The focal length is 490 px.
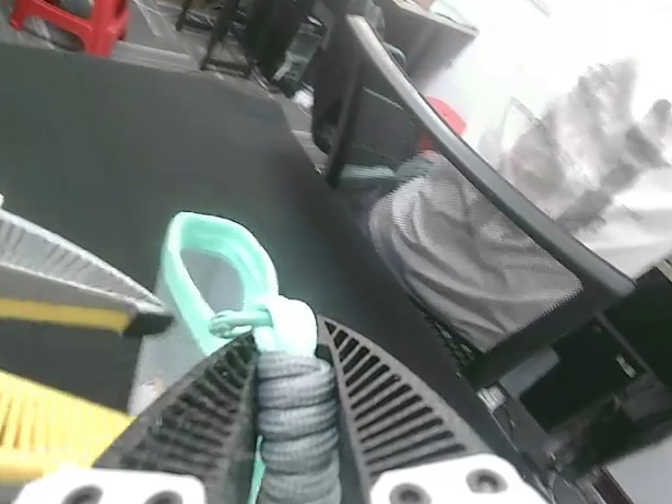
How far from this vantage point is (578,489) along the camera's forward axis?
51.48 inches

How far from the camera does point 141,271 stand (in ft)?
1.430

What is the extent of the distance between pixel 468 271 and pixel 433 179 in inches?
5.33

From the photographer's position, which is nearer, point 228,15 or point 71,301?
point 71,301

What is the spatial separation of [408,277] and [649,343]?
0.810m

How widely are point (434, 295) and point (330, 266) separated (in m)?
0.206

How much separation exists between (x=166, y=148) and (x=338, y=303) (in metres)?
0.264

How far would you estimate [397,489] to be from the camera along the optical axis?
0.076 metres

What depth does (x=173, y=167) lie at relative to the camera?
21.63 inches

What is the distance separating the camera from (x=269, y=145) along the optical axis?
0.677 m

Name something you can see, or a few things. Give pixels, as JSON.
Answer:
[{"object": "grey zip cord", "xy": [297, 426]}]

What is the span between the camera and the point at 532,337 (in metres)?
0.616

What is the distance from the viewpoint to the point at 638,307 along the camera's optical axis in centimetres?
118.4

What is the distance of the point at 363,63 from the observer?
0.634 m

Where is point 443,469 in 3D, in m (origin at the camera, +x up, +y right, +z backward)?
(-0.034, 0.017, -0.078)

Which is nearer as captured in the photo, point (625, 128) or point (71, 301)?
point (71, 301)

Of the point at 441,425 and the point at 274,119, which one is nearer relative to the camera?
the point at 441,425

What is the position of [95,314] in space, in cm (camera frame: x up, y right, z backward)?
(-2.3, -8.8, -18.3)
